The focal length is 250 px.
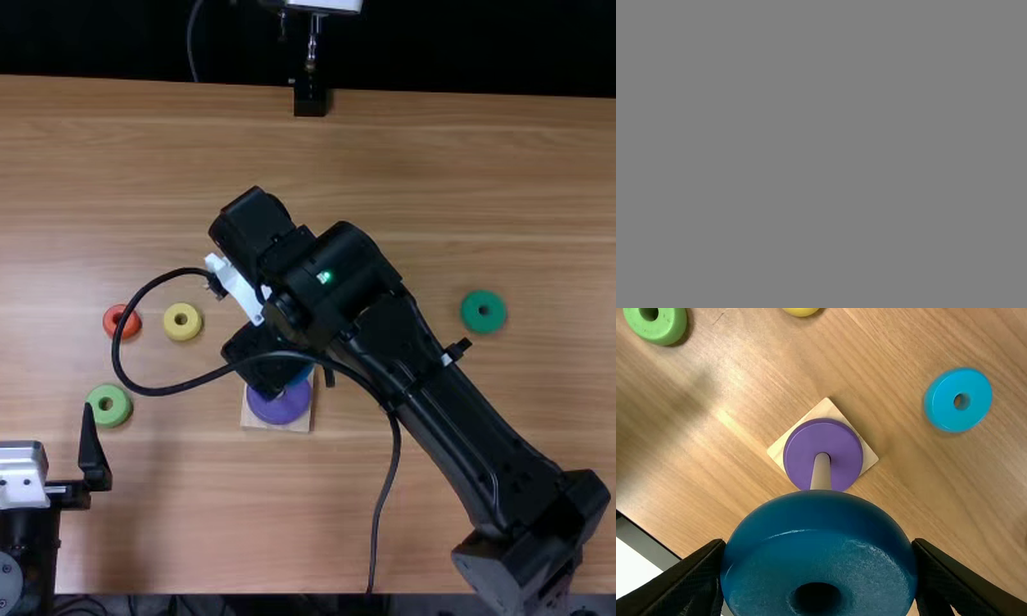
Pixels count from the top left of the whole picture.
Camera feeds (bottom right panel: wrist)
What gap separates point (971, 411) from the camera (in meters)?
0.24

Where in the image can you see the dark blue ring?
(822, 529)

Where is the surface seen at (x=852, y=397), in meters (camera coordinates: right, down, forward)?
(0.036, -0.068, 0.258)

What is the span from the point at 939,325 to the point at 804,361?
135mm

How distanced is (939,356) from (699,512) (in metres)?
0.32

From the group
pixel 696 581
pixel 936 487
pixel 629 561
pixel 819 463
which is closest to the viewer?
pixel 696 581

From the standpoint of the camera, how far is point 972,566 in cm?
31.1

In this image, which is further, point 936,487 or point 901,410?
point 936,487

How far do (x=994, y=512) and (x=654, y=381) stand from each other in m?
0.41

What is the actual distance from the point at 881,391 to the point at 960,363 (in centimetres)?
8.2

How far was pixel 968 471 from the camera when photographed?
0.28 m

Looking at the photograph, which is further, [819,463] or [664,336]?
[664,336]

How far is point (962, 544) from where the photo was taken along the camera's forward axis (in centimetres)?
30.3

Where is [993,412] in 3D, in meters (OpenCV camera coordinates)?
(0.184, -0.054, 0.258)

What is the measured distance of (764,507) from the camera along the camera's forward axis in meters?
0.09

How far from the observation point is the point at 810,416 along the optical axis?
24.5 cm

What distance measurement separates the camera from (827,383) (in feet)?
0.84

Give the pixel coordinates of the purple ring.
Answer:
(803,452)

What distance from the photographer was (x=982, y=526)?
29.5cm
